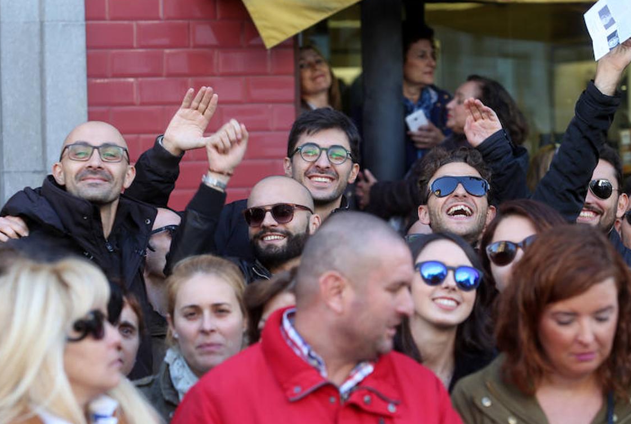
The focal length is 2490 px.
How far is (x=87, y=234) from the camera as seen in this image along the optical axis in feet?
35.0

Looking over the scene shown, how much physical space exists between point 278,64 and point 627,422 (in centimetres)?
806

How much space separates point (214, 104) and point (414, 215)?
6.38 ft

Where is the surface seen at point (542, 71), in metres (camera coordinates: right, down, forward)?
(1.71, -1.05, 18.68)

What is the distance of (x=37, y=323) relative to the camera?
630 cm

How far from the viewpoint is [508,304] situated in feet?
24.6

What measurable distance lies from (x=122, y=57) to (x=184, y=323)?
6.30m

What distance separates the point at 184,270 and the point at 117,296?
4.14 ft

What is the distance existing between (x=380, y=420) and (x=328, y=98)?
949cm

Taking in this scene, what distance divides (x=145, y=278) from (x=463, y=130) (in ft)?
10.4

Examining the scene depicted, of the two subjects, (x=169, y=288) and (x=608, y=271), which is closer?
(x=608, y=271)

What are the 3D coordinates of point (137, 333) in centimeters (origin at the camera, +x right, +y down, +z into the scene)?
(-64, 44, 895)

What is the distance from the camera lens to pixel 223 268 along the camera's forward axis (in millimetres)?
9061

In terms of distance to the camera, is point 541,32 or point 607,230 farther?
point 541,32

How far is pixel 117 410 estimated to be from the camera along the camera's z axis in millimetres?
6721

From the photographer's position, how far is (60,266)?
6.66m

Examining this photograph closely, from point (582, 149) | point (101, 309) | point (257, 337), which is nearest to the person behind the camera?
point (101, 309)

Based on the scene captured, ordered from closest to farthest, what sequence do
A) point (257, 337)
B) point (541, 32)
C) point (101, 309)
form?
point (101, 309)
point (257, 337)
point (541, 32)

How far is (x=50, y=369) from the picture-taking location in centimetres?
629

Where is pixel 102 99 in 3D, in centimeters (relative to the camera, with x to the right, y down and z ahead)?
(-128, -67, 1492)

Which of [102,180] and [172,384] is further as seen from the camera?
[102,180]

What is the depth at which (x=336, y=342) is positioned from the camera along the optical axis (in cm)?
669

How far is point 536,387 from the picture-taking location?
7.49 m
